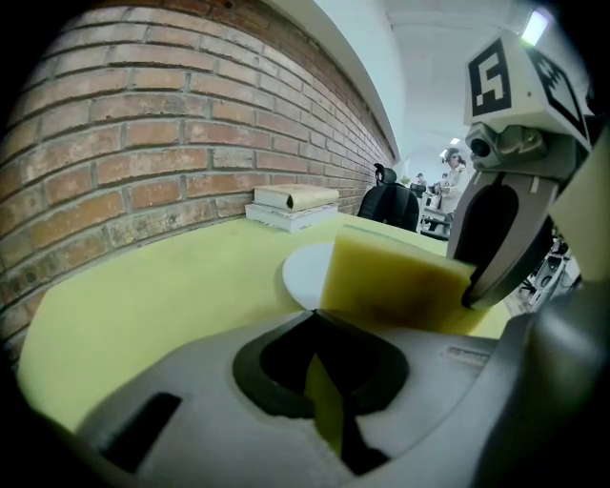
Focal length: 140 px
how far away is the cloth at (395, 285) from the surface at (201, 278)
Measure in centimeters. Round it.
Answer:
Approximately 20 cm.
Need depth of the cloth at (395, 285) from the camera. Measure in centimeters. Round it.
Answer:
Approximately 8 cm.
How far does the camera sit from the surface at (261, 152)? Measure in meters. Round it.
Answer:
Approximately 0.35 m.
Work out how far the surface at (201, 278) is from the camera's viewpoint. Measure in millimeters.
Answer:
Approximately 154 mm.
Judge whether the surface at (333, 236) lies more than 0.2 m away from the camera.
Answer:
Yep.
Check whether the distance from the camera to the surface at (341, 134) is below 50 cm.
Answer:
Nope.
